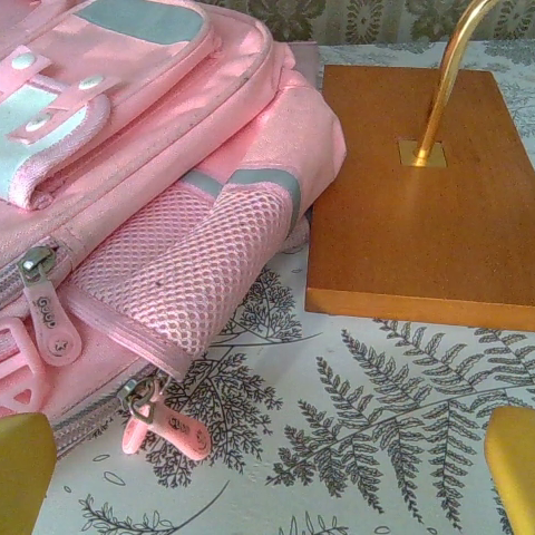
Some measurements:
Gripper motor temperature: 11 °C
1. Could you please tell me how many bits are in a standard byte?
Eight bits
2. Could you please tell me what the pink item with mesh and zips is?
It is a pink backpack with a mesh side pocket.
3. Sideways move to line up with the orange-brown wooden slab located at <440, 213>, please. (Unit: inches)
right by 3.5 inches
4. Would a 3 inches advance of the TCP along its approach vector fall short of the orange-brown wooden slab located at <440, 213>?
yes
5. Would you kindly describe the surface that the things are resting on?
They are on a pale surface with a printed pattern of ferns and other plants.
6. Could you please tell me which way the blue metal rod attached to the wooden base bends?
The rod is gold-coloured, not blue; it curves to the right at the top.
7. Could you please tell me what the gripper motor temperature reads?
11 °C
